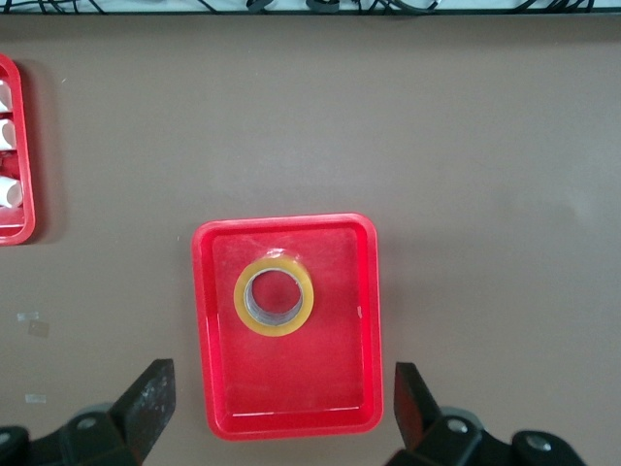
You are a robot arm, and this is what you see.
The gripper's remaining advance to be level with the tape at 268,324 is 354 mm.
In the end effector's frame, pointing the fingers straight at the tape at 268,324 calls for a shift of 49 mm left and 108 mm down.
